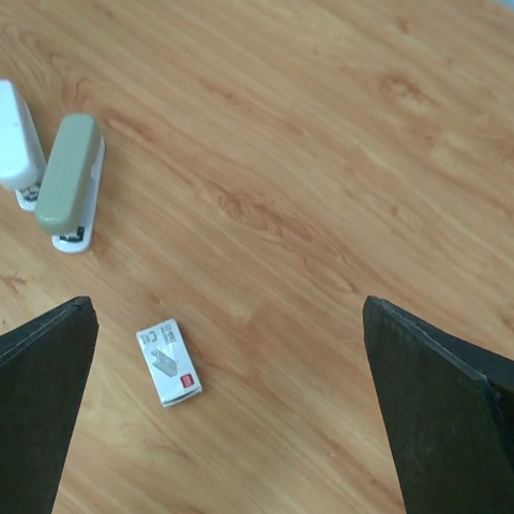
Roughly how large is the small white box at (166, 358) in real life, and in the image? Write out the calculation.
True size ≈ 5.7 cm
Opposite edges: (154, 325), (183, 400)
Size in pixels = √((183 - 154)² + (400 - 325)²) = 80 px
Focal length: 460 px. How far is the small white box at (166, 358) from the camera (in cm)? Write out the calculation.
Depth = focal length · true size / size in pixels = 460 · 5.7 / 80 = 32.8 cm
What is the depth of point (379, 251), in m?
0.38
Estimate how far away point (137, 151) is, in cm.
39.4
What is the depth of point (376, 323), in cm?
13.5
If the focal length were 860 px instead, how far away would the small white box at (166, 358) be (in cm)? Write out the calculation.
Depth = focal length · true size / size in pixels = 860 · 5.7 / 80 = 61.3 cm
